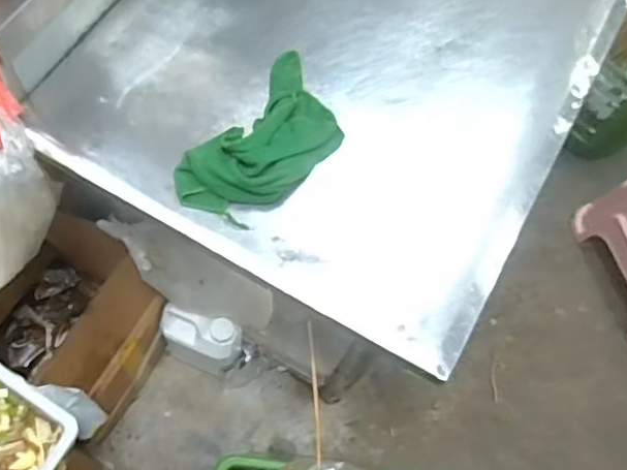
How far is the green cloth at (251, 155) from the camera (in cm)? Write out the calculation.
Opposite edges: (302, 73), (178, 198)
Actual span: about 21.0 cm
Apparent span = sqrt((302 - 178)^2 + (198 - 73)^2) = 176 px
Focal length: about 590 px
Distance from the camera = focal length * actual span / apparent span = 590 * 21.0 / 176 = 70.4 cm
